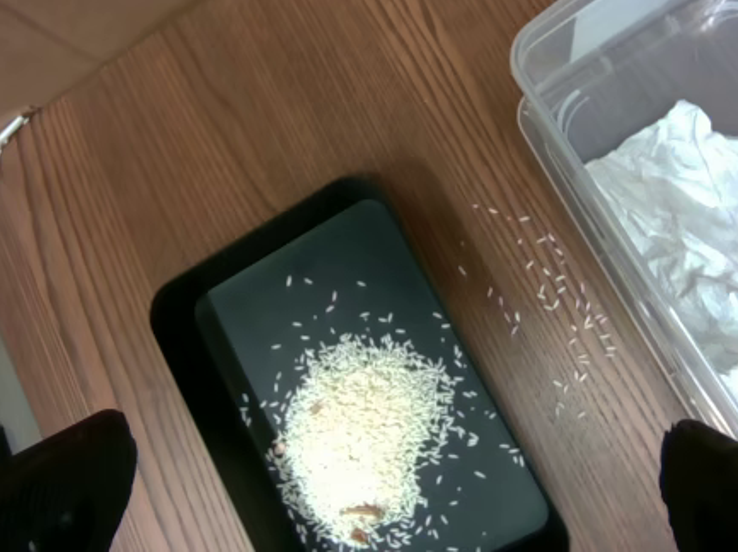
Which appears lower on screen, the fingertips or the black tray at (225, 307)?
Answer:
The fingertips
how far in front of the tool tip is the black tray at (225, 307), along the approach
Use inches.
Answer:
11 in
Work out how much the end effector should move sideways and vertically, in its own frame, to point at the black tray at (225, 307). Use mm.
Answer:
Left by 129 mm, down by 148 mm
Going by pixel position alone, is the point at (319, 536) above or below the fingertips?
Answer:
Below
